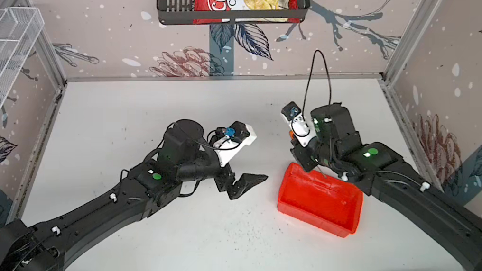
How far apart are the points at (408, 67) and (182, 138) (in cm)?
95.4
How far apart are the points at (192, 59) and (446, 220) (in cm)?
90.3
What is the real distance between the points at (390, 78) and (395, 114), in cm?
17.1
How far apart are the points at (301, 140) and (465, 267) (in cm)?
34.1
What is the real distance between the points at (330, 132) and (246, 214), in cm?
38.9
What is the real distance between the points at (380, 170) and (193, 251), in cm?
50.5
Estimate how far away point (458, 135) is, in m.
0.95
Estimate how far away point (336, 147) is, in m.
0.62
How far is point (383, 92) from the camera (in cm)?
122.2
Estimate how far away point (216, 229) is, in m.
0.90
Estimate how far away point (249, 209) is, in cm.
92.1
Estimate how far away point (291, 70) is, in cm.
125.8
